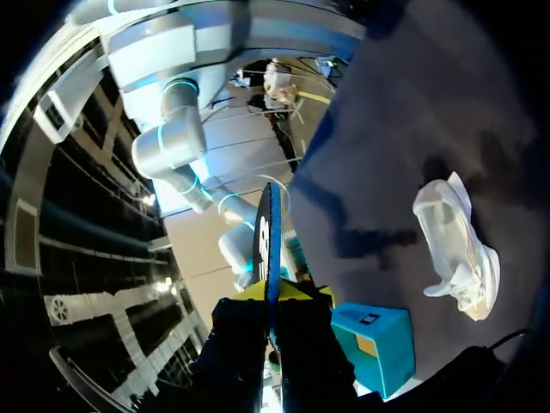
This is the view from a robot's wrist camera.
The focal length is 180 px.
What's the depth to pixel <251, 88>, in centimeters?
232.9
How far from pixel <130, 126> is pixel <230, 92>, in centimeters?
459.5
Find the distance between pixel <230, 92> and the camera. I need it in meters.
2.353
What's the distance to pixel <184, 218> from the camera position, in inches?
79.7
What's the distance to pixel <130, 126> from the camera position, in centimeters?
415.1
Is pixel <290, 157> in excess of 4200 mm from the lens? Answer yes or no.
No.
